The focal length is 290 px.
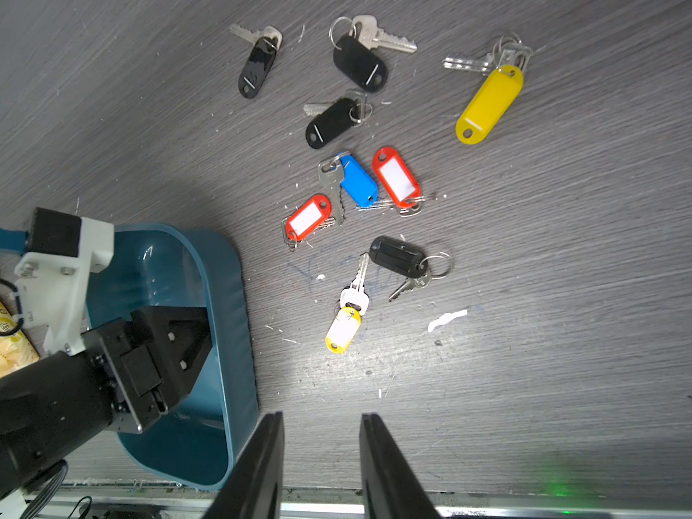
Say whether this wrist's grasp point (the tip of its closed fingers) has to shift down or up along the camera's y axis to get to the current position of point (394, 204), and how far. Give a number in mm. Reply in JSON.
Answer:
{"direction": "up", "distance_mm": 93}

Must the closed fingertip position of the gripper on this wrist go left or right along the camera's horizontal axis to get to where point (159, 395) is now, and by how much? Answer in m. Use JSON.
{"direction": "left", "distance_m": 0.116}

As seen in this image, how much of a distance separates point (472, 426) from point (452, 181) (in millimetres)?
192

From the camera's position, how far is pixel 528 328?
228mm

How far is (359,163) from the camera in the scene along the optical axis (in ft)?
0.806

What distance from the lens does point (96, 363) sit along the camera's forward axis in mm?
173

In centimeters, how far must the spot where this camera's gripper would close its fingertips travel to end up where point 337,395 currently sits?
21.2

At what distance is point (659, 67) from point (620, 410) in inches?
8.25

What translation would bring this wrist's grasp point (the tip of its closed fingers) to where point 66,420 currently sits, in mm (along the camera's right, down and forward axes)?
(-153, 34, 60)

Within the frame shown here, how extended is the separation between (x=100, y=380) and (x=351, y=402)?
0.676ft

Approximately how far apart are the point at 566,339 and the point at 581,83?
162 mm

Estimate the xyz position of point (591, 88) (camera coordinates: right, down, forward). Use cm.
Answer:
(15.4, -10.0, 19.3)

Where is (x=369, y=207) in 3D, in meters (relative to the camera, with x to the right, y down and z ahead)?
(0.019, -0.041, 0.248)

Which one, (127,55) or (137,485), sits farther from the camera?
(137,485)

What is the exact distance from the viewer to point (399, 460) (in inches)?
2.80

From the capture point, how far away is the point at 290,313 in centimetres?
29.3

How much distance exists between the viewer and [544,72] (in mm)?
198

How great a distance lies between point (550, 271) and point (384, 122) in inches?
6.35

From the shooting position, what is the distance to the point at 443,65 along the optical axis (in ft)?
0.704

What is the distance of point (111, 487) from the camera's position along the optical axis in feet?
1.527

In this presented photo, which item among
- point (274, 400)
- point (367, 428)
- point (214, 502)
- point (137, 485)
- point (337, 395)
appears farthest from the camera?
point (137, 485)

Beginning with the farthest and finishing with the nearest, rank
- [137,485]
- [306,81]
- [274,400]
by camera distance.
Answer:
1. [137,485]
2. [274,400]
3. [306,81]

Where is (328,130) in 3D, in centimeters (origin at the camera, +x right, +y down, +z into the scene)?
(-1.6, -10.1, 24.4)

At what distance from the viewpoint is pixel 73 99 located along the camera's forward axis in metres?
0.337

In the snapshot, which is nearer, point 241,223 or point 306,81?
point 306,81

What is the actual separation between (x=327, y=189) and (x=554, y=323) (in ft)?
0.657

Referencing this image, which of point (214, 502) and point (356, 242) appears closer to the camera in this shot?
point (214, 502)
